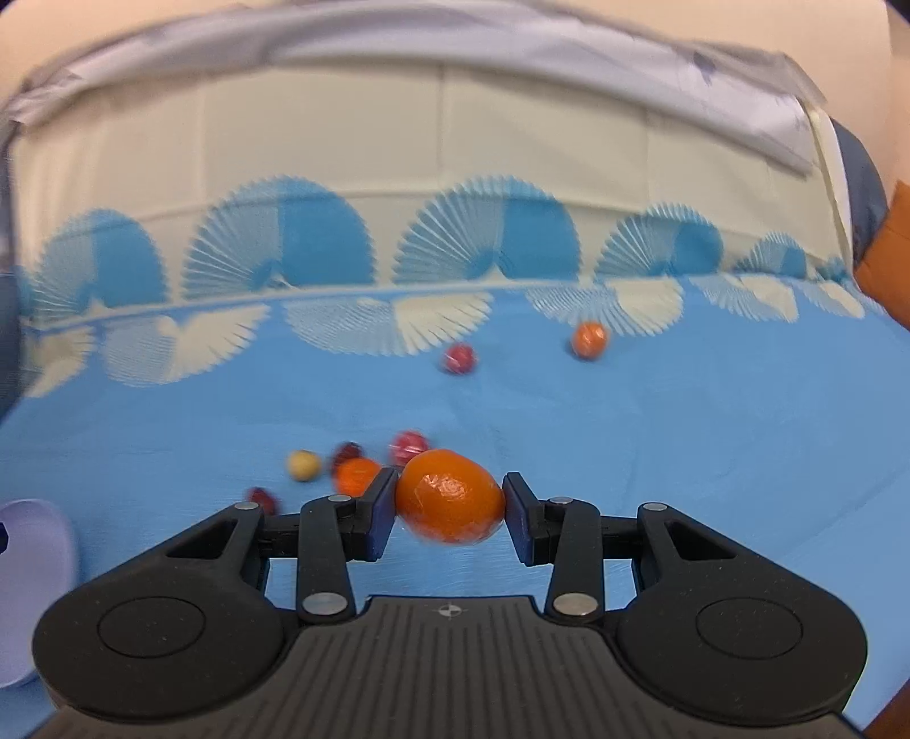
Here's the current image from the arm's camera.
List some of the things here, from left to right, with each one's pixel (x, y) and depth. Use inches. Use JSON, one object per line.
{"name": "red fruit", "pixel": [260, 495], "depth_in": 11.5}
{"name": "yellow fruit", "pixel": [302, 465], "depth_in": 12.5}
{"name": "red fruit", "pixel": [348, 451], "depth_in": 13.1}
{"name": "red fruit", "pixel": [408, 444], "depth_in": 13.0}
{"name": "red fruit", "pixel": [459, 358], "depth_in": 16.9}

